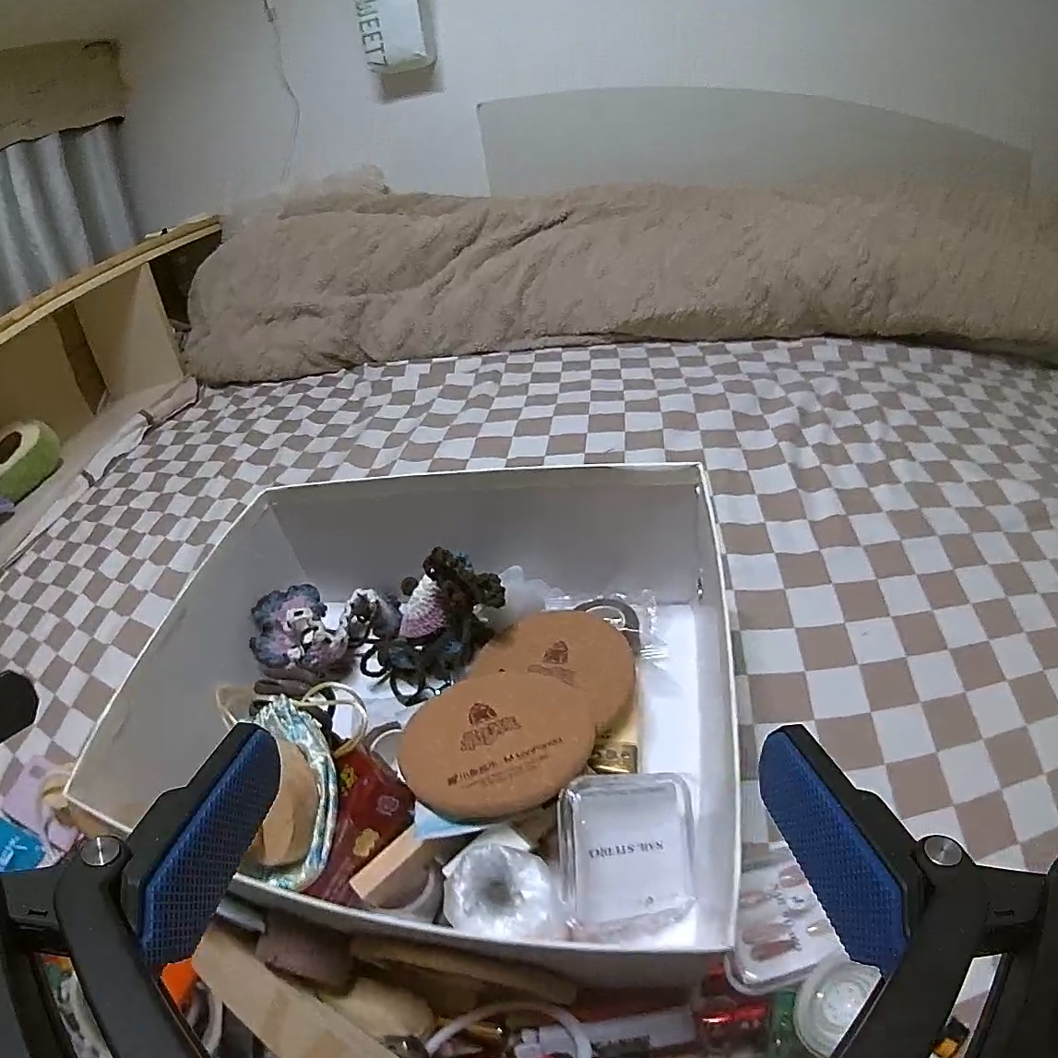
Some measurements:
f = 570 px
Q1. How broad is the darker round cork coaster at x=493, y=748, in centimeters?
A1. My estimate is 9.5 cm.

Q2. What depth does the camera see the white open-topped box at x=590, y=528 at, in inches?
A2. About 14.1 in.

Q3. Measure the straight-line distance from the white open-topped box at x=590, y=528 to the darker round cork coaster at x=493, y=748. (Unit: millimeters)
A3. Somewhere around 159 mm.

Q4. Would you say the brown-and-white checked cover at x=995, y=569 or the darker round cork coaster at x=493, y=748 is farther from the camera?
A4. The brown-and-white checked cover is farther.

